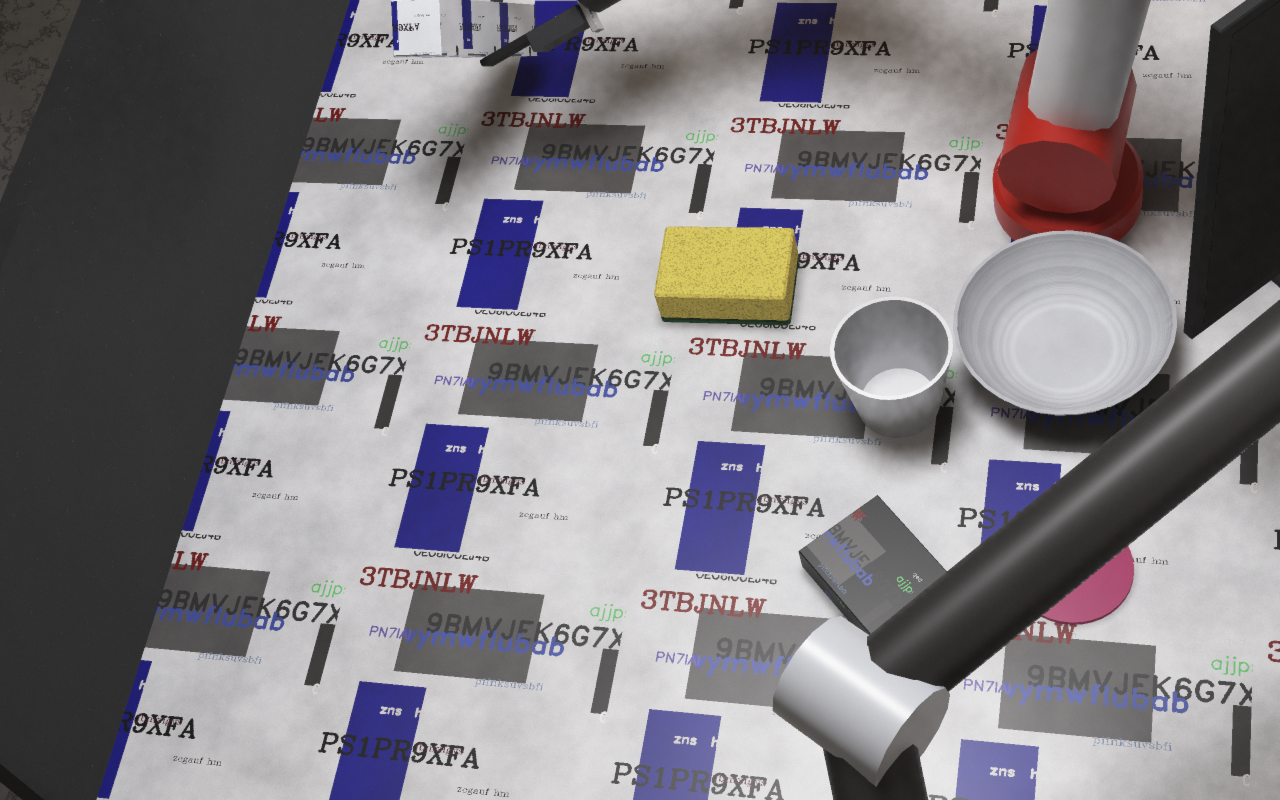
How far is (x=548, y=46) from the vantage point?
1.603m

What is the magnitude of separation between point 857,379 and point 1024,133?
220mm

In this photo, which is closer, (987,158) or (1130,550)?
(1130,550)

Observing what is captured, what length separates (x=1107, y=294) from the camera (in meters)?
1.537

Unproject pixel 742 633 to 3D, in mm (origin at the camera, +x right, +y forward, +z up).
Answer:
(74, 1459, -168)

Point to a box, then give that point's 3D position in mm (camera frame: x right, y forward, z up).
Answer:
[870,565], at (164, 1439, -118)

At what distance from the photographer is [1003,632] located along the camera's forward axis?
1.129 meters

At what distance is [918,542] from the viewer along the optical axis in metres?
1.441

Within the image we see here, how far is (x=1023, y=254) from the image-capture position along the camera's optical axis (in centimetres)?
154.4

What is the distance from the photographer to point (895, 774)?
3.707 ft

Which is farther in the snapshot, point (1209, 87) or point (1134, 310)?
point (1134, 310)

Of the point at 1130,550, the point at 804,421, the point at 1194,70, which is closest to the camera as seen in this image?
the point at 1130,550

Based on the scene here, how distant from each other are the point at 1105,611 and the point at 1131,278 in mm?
267

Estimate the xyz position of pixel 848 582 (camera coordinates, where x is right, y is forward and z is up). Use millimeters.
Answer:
(148, 1435, -130)

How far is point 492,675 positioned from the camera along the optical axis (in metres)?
1.477

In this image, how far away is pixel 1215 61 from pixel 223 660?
2.762 feet

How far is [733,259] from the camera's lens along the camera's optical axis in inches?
62.29

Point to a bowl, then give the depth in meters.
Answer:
(1065, 322), 1.540 meters

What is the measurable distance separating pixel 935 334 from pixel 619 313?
0.270 meters
